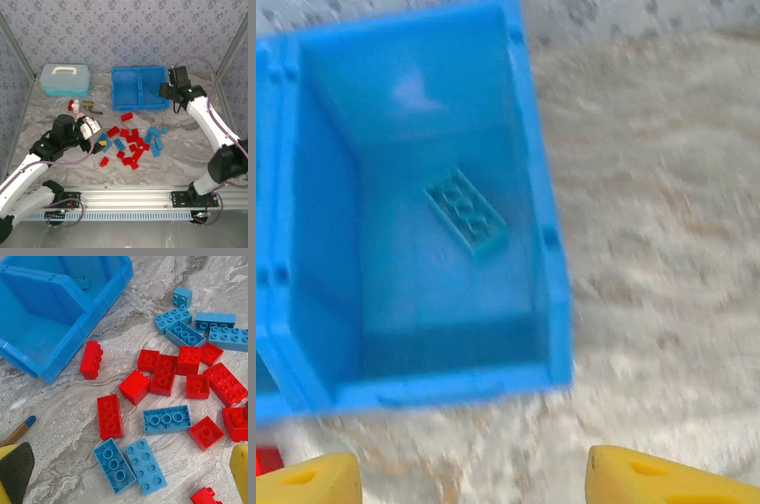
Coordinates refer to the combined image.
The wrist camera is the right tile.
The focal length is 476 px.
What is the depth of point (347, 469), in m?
0.09
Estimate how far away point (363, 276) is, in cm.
36.2
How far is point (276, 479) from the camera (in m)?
0.08
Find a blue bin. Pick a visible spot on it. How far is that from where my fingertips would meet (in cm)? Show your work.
Where the fingertips would meet: pixel (473, 471), depth ≈ 9.3 cm
Blue bin: pixel (272, 304), depth ≈ 24.4 cm
Forward = object depth - fingertip depth = 24.4 - 9.3 = 15.1 cm
Right of the fingertips ≈ -10.2 cm
Down from the fingertips ≈ -2.9 cm
Total distance = sqrt(forward^2 + right^2 + down^2) = sqrt(15.1^2 + (-10.2)^2 + (-2.9)^2) = 18.5 cm
